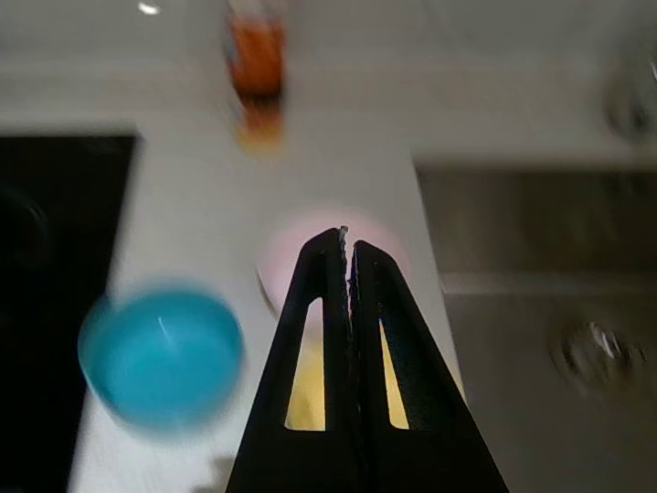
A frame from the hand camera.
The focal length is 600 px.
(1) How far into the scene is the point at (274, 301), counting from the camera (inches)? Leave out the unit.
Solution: 19.3
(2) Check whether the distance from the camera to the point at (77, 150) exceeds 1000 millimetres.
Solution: no
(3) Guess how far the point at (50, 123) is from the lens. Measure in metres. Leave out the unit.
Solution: 0.633
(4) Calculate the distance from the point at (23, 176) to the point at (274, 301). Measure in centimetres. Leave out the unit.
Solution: 29.9
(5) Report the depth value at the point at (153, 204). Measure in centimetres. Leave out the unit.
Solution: 56.7
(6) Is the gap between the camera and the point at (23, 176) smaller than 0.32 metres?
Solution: no
